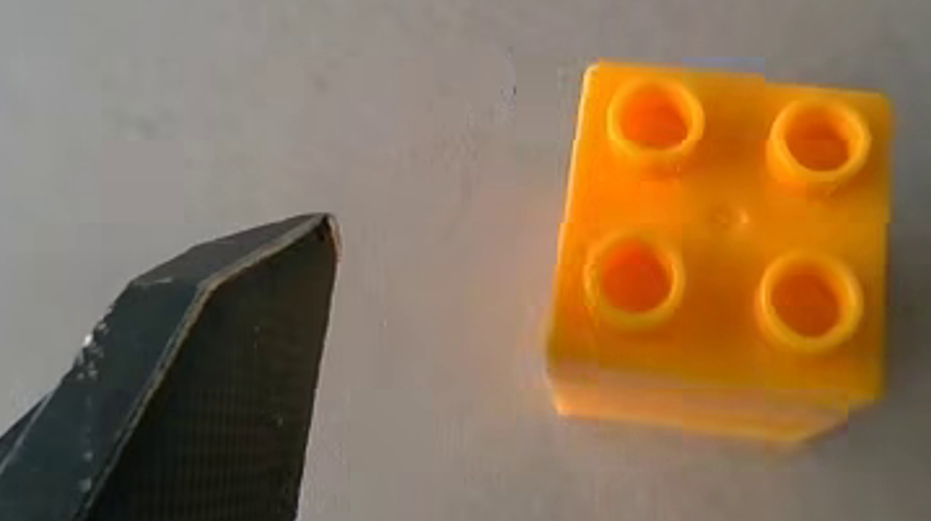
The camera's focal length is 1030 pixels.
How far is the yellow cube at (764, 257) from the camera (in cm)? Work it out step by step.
Actual size ≈ 3.2 cm
Opposite edges: (561, 233), (888, 273)
Size in the image = √((888 − 561)² + (273 − 233)²) = 329 px
Distance from the camera = focal length × actual size ÷ size in the image = 1030 × 3.2 ÷ 329 = 10.0 cm
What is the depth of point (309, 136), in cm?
14.3
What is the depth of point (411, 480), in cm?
12.5
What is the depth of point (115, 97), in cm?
14.5
